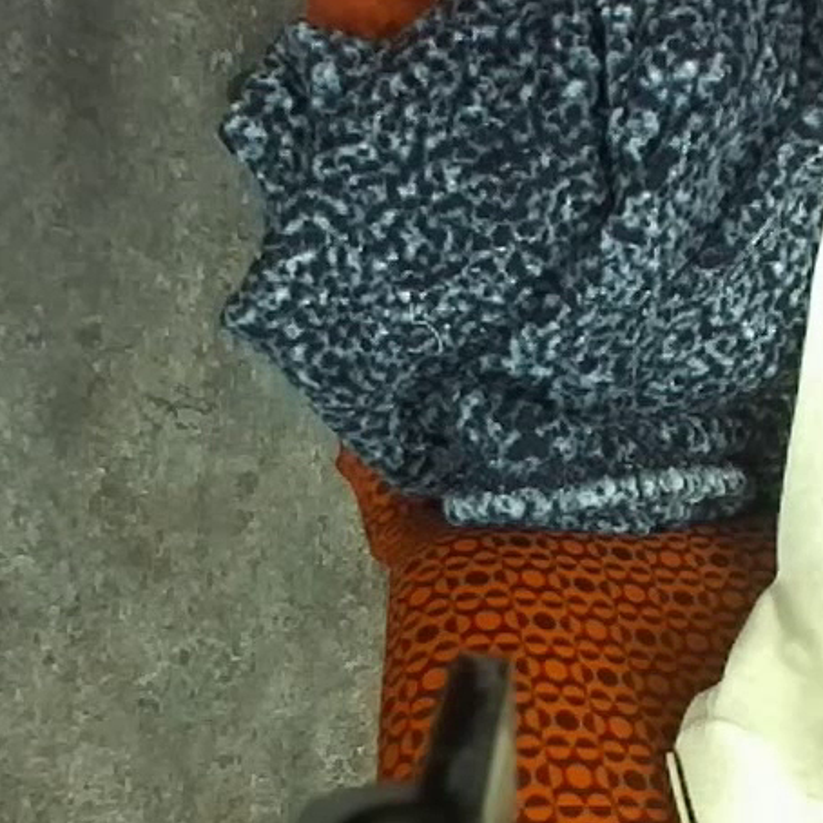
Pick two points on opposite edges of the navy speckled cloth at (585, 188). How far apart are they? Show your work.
Real span ~ 30.8 cm
Edge pixels: (251, 79), (811, 262)
Span in pixels = sqrt((811 - 251)**2 + (262 - 79)**2) = 589 px
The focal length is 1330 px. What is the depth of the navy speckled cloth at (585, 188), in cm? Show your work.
Distance from the camera = focal length * real span / span in pixels = 1330 * 30.8 / 589 = 69.5 cm
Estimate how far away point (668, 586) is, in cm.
70.3
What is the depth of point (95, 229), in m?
1.240
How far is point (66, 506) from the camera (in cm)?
137.3
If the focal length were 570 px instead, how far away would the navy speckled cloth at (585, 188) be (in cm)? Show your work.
Distance from the camera = focal length * real span / span in pixels = 570 * 30.8 / 589 = 29.8 cm
